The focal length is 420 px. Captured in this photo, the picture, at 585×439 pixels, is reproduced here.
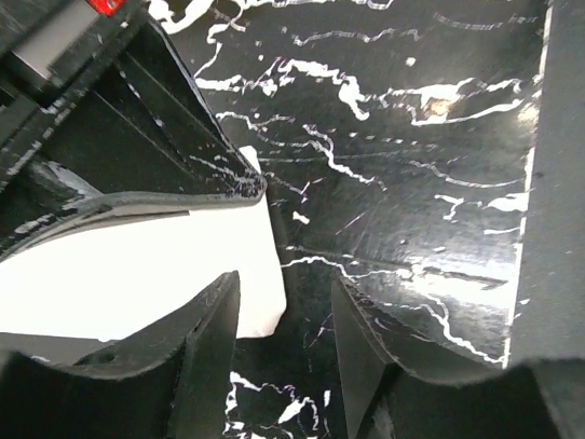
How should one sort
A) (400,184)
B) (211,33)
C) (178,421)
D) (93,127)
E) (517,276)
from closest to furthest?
(178,421) < (93,127) < (517,276) < (400,184) < (211,33)

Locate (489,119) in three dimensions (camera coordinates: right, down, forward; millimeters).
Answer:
(82, -42, 177)

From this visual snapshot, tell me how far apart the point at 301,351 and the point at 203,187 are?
81mm

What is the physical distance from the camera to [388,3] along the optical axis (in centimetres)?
20.2

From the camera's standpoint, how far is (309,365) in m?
0.176

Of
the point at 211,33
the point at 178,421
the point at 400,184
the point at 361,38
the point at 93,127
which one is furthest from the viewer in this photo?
the point at 211,33

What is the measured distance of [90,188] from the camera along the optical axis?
111mm

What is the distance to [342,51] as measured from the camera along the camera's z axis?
0.667 feet

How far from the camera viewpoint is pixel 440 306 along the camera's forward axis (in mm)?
166

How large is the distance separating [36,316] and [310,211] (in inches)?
6.19

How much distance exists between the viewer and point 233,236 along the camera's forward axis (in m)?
0.197

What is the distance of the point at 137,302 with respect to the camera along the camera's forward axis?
20.5 cm

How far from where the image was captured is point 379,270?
0.579ft

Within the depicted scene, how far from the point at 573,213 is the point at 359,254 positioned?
0.289 ft

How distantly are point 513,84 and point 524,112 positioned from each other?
0.53 inches

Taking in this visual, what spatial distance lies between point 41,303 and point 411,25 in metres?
0.233

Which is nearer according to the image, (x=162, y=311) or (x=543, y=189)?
(x=543, y=189)

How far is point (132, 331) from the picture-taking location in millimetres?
203

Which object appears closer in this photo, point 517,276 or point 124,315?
point 517,276

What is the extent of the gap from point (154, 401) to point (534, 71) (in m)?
0.188

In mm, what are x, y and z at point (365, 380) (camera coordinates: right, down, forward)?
(17, 37, 96)

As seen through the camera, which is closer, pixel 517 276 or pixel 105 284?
pixel 517 276

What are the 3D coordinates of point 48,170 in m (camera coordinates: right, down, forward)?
(-0.060, -0.012, 0.103)
